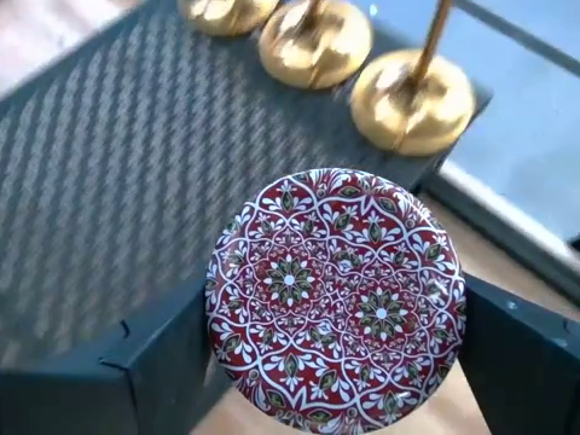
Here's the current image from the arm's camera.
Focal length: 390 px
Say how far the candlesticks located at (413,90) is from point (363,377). 0.167 metres
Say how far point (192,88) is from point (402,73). 0.120 metres
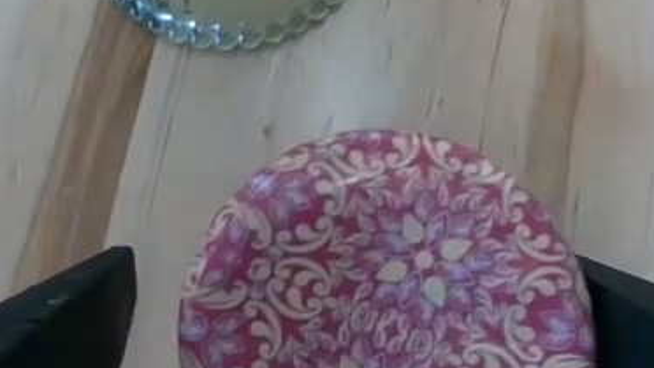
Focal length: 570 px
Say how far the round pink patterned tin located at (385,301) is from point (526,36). 0.081 metres
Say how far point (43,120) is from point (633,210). 0.133 metres
